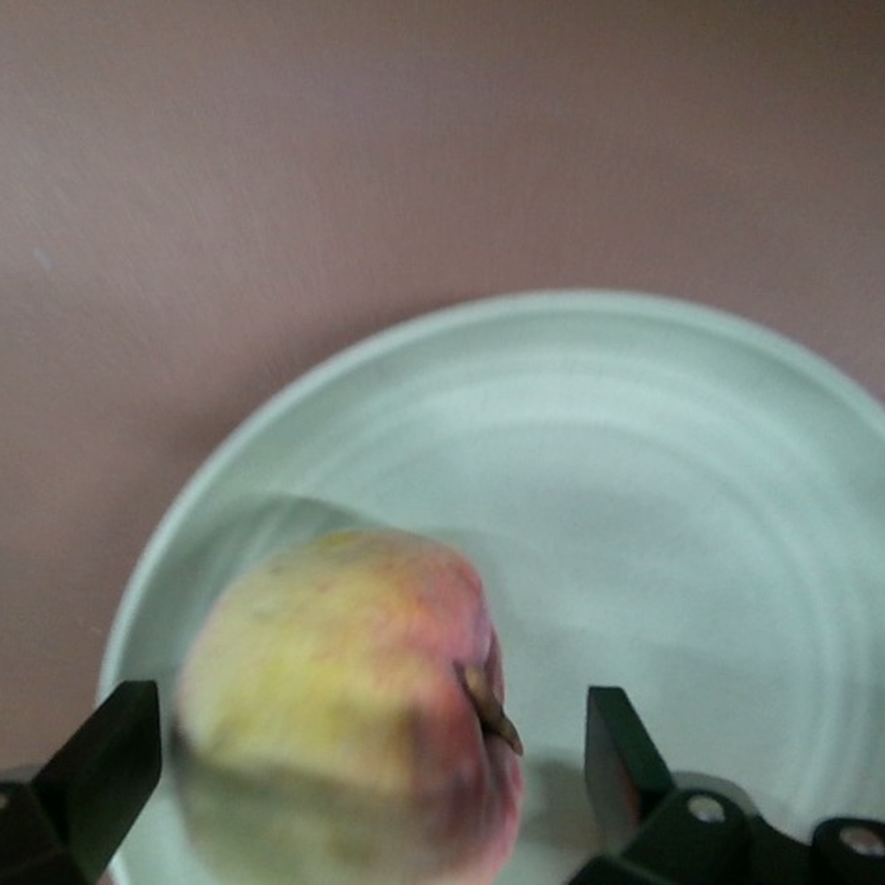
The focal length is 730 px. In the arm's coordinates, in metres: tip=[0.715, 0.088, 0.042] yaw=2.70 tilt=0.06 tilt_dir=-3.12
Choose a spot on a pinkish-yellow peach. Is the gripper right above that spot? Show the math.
Pinkish-yellow peach: pixel (345, 707)
Going straight down, the gripper lands at: (378, 702)
Offset right in the image ≈ -0.006 m
Offset up in the image ≈ 0.010 m
Image right, in the arm's axes = (cos(yaw), sin(yaw)) = (cos(2.70), sin(2.70)) = (-0.904, 0.427)
Image up, in the arm's axes = (-sin(yaw), cos(yaw)) = (-0.427, -0.904)
Move = offset right × image right + offset up × image up = -0.006 × (-0.904, 0.427) + 0.010 × (-0.427, -0.904) = (0.001, -0.012) m
Target = tip + move = (0.715, 0.088) + (0.001, -0.012) = (0.716, 0.076) m
Length of the move = √(0.001² + (-0.012)²) = 0.012 m
Lined up (within 0.02 m)? 0.012 < 0.02, so yes
